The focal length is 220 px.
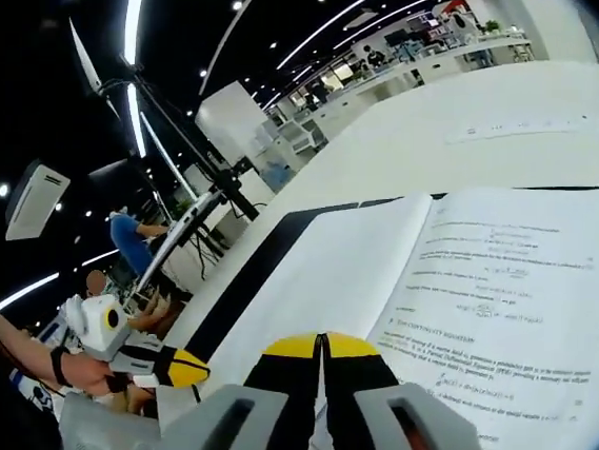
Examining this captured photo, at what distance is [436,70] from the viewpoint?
1.337 meters

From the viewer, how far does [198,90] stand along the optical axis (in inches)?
139.45

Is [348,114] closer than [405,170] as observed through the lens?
No

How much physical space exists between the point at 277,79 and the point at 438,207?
19.154 feet

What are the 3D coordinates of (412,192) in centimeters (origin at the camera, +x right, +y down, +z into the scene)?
(12.4, -3.8, 22.4)

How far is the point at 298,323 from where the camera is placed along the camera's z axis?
0.604ft

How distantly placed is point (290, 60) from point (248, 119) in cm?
212.6

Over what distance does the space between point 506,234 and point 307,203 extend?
33.0cm

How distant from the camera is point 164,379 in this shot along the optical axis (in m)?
0.171

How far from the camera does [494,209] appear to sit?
121mm

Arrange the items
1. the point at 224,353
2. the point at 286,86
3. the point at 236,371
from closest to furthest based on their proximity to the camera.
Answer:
the point at 236,371 → the point at 224,353 → the point at 286,86

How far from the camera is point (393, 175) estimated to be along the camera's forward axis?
28.0 centimetres

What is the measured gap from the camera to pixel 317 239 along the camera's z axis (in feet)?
0.918

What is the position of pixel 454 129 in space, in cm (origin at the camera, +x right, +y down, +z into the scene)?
(23.9, -15.7, 26.5)

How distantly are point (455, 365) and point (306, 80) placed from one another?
5764 millimetres

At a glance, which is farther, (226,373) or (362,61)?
(362,61)

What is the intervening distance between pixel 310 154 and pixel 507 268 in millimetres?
3344

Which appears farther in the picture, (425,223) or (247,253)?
(247,253)

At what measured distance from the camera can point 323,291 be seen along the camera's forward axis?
0.195 m

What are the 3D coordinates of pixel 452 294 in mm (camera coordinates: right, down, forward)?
(91, 41, 106)

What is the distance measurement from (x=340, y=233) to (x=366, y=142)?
0.309 m

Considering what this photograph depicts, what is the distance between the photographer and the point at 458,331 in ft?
0.286

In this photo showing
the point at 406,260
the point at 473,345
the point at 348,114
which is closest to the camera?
the point at 473,345
